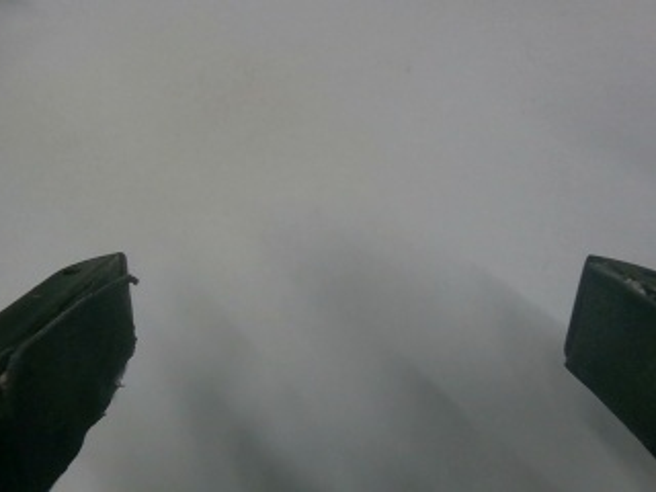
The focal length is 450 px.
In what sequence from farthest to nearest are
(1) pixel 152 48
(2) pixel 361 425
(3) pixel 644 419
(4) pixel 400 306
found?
1. (1) pixel 152 48
2. (4) pixel 400 306
3. (2) pixel 361 425
4. (3) pixel 644 419

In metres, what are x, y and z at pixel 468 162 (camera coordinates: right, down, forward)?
(0.056, -0.033, 0.182)

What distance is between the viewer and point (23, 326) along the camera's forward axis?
6.0 cm

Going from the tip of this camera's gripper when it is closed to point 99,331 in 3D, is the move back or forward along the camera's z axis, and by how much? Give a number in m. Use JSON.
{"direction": "back", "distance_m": 0.039}

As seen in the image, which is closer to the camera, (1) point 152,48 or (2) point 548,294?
(2) point 548,294

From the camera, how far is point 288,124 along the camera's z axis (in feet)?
0.645

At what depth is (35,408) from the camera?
5.8cm

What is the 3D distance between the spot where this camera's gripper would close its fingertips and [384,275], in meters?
0.042

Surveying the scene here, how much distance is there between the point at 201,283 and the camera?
0.149 metres

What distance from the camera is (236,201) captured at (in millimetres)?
170

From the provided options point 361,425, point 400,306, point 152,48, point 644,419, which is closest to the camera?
point 644,419

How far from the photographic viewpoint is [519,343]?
5.41 inches

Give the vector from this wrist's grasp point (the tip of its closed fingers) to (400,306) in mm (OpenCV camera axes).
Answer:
(21, 11, 32)

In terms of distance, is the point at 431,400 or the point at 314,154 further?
the point at 314,154

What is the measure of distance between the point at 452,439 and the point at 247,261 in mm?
84

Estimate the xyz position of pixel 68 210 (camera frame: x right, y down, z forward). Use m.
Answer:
(-0.102, -0.014, 0.169)

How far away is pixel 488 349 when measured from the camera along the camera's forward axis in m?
0.136

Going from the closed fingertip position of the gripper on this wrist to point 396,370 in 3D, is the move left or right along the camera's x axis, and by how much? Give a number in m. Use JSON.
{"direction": "right", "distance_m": 0.018}

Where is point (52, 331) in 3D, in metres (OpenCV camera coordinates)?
(-0.040, 0.012, 0.062)

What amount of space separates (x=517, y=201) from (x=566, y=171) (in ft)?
0.089

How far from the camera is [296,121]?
0.198m

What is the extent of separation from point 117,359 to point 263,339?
0.202ft

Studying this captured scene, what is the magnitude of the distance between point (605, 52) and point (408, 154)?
123 millimetres

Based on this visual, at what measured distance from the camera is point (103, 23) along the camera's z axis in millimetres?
251

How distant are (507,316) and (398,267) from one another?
0.037 meters

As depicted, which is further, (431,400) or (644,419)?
(431,400)

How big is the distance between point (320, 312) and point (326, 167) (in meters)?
0.065
